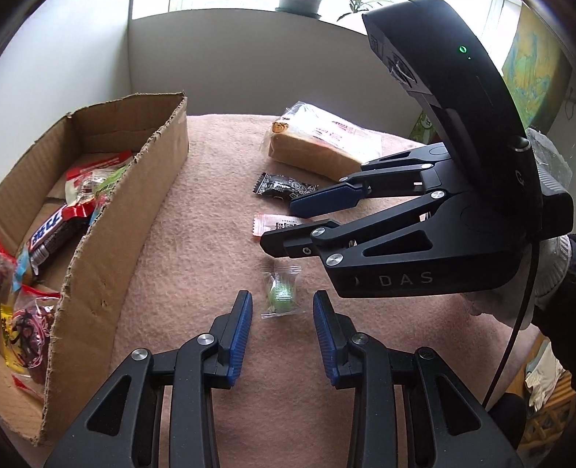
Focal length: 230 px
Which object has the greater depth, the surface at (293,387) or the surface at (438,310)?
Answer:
the surface at (438,310)
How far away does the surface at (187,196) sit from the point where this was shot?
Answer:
0.166 m
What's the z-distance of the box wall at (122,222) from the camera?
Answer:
0.092 m
